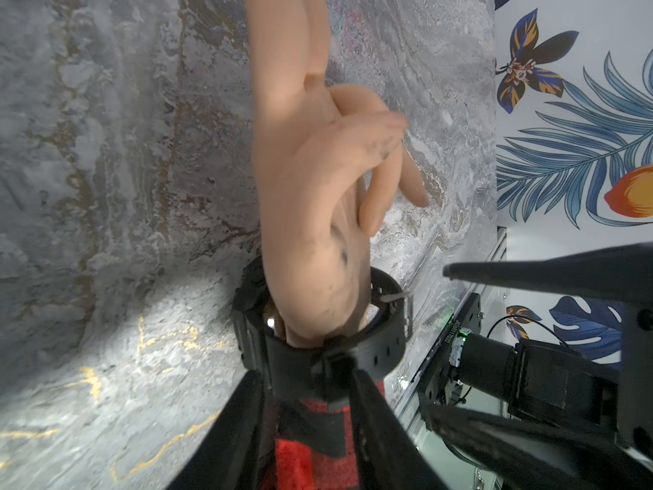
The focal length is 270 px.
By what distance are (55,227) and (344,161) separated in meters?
0.100

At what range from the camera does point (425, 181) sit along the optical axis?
0.294 m

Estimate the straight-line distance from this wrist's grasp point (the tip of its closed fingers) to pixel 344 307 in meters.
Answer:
0.029

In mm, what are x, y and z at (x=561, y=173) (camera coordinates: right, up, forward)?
(395, 115, 488)

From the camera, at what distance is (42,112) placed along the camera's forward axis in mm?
82

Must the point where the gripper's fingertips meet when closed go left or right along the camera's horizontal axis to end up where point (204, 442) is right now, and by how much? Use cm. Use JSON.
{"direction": "left", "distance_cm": 2.2}

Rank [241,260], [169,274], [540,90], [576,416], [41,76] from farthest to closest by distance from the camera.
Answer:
[540,90]
[576,416]
[241,260]
[169,274]
[41,76]

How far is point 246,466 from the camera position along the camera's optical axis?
79 mm

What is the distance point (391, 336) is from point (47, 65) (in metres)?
0.149

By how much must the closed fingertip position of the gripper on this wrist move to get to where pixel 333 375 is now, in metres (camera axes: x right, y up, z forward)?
(0.009, 0.004, 0.000)

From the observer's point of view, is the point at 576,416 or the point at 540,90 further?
the point at 540,90

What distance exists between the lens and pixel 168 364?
12.1cm

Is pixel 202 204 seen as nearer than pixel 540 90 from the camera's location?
Yes

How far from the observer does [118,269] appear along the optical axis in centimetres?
10.3

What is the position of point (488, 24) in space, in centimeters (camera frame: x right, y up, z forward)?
(22.6, 29.0, 38.7)

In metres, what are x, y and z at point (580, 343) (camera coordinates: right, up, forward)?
(0.478, -0.174, 0.564)

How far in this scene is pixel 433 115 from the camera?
289 millimetres

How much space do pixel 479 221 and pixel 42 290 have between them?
489mm

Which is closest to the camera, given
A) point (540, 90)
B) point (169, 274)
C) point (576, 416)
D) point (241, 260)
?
point (169, 274)

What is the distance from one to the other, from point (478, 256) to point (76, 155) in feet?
1.645

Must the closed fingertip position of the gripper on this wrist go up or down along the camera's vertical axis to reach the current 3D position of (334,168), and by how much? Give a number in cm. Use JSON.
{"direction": "up", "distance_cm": 6.6}

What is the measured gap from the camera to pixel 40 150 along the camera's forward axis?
3.25 inches

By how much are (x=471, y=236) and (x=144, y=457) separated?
1.417 feet

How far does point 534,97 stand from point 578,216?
0.205 meters

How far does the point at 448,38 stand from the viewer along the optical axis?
0.300 m

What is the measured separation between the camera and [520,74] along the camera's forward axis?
46.9 centimetres

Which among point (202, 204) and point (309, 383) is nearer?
point (309, 383)
